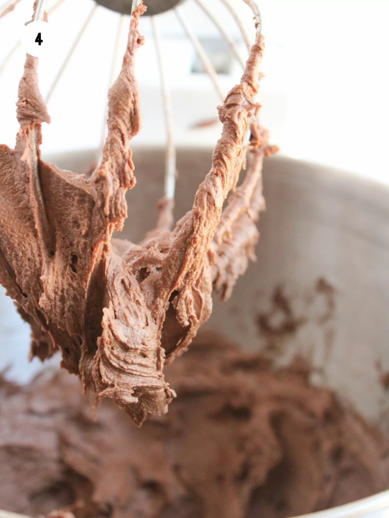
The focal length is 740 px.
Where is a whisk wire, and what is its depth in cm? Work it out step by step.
Location: (168, 118)
Endpoints: (154, 16), (173, 198)
Apparent span = sqrt((173 - 154)^2 + (198 - 16)^2) = 183 px
Real span: about 6.5 cm
Depth = focal length * real span / apparent span = 740 * 6.5 / 183 = 26.3 cm
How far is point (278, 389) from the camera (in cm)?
29.2
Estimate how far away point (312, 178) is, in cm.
27.4
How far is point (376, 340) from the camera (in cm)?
26.2
